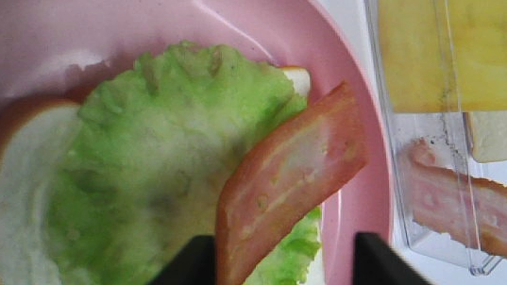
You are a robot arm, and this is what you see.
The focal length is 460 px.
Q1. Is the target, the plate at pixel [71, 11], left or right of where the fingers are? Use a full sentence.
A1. Aligning the TCP with the plate at pixel [71, 11] requires a shift to the left.

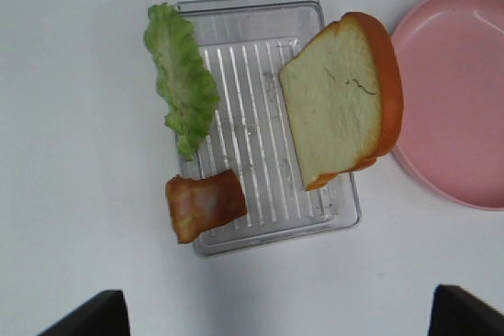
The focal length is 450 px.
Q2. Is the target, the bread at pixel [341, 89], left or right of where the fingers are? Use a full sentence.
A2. Aligning the TCP with the bread at pixel [341, 89] requires a shift to the right.

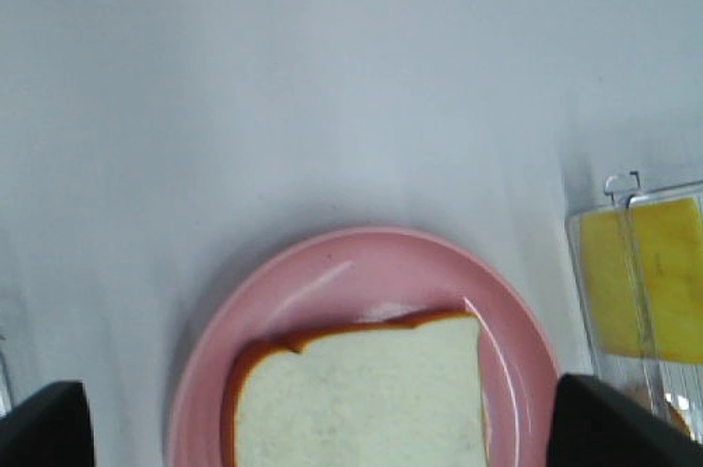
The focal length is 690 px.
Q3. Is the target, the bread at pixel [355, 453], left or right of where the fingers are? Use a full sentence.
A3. Aligning the TCP with the bread at pixel [355, 453] requires a shift to the right.

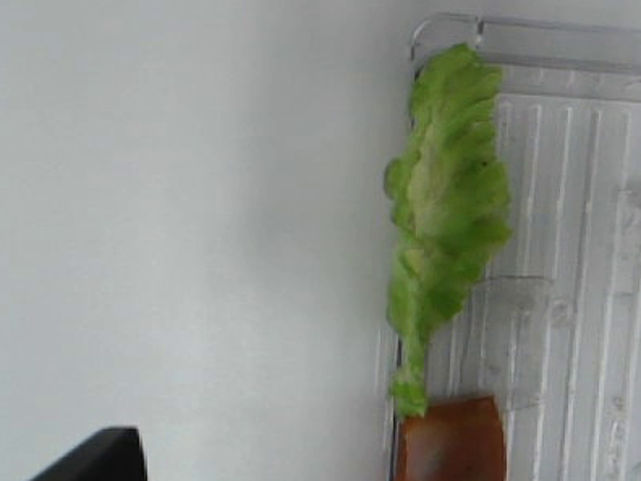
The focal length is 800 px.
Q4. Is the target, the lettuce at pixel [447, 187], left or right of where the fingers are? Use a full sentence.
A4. Aligning the TCP with the lettuce at pixel [447, 187] requires a shift to the right.

